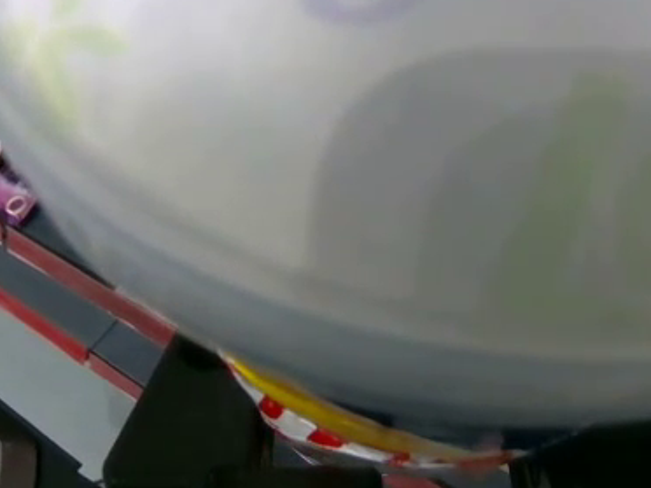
<question>Please determine how far apart the spot at (83, 385) and the spot at (62, 303) are. Measure in inches.</question>
<answer>~7.2 inches</answer>
<question>Distance, the spot at (2, 467) to the spot at (18, 443)? Measure in inches.</question>
<answer>~0.7 inches</answer>
<question>Find the real distance, not the image one, between the spot at (69, 474) and the spot at (119, 378). Measure in inches.</question>
<answer>~34.1 inches</answer>
<question>What depth does the camera see the spot at (2, 467) at? Measure in inches.</question>
<answer>~15.2 inches</answer>
<question>Check: the spot at (69, 474) nearer than 7 inches to camera?</question>
<answer>nope</answer>
<question>Give the depth of the spot at (62, 303) relative to the camera. Measure in inches.</question>
<answer>~50.5 inches</answer>
<question>Let me know the depth of the spot at (83, 385). Measure in inches.</question>
<answer>~49.3 inches</answer>
<question>As seen in the photo, which lies farther from the camera: the spot at (18, 443) or the spot at (11, 207)?</question>
<answer>the spot at (11, 207)</answer>
